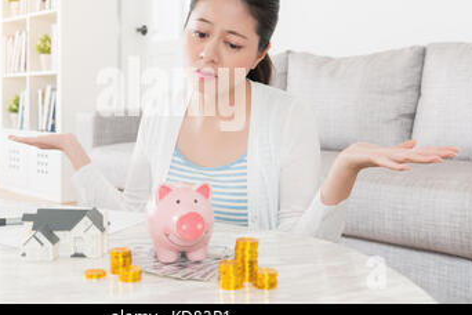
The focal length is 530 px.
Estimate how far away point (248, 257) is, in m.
0.58
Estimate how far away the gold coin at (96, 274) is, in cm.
59.2
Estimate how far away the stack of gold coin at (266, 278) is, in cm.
56.2
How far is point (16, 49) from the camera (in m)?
3.76
